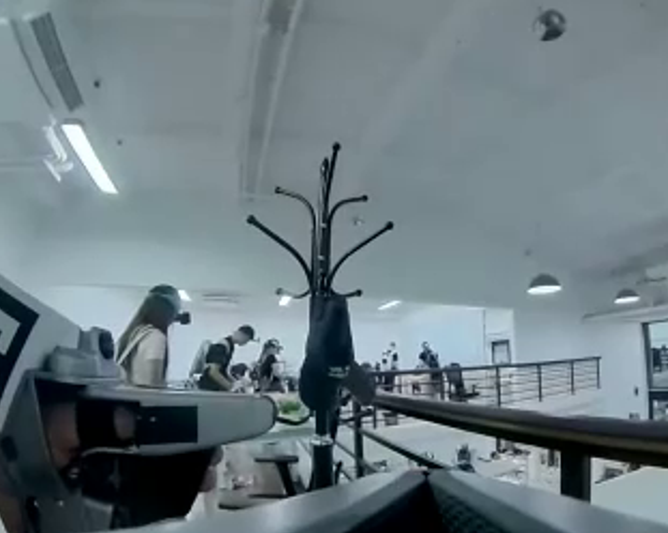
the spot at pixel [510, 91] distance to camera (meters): 2.7
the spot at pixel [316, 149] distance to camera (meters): 3.9
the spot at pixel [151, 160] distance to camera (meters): 3.9
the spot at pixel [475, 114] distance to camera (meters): 3.0
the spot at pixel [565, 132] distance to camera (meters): 2.9
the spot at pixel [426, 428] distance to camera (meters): 4.9
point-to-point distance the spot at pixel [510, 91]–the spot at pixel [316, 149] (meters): 2.2
